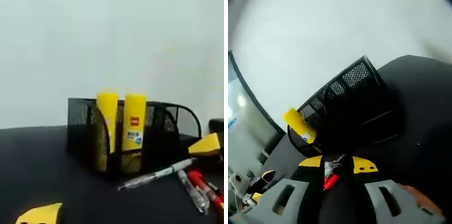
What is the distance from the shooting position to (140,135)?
268 mm

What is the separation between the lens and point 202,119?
1014 millimetres

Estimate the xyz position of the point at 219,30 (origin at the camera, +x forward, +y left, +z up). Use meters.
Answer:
(1.024, -0.661, 0.523)

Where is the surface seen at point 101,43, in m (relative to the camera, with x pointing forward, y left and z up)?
(0.648, 0.041, 0.234)

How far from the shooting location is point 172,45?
32.67 inches

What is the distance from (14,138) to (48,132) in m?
0.105

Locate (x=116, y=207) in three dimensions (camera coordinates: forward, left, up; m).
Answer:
(0.181, -0.003, -0.096)

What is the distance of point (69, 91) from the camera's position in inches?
24.02

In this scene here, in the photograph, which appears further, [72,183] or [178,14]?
[178,14]

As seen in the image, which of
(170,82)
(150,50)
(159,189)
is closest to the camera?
(159,189)

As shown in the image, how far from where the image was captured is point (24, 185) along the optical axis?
0.208m

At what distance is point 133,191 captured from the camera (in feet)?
0.716

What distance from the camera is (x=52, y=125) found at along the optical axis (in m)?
0.593

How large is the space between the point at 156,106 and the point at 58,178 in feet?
0.689

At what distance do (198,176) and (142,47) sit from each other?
60.8 centimetres

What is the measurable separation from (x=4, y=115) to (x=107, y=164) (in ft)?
1.307

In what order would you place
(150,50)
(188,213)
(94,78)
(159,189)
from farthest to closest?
1. (150,50)
2. (94,78)
3. (159,189)
4. (188,213)

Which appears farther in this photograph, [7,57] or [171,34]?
[171,34]

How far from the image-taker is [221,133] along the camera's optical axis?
247 mm

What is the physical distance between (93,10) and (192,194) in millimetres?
624

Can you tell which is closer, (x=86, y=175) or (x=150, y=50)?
(x=86, y=175)

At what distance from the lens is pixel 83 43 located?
611 mm

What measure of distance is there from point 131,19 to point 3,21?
470 millimetres
